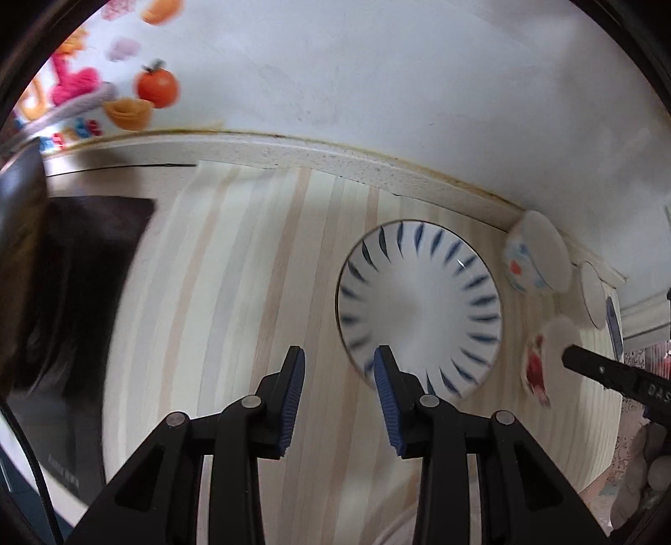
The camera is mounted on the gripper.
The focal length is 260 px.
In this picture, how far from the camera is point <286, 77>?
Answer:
18.6 cm
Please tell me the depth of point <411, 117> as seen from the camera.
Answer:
21.7 cm
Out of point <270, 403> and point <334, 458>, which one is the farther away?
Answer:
point <334, 458>
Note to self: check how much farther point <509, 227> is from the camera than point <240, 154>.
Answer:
4.6 cm
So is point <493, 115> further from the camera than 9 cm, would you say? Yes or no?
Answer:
yes
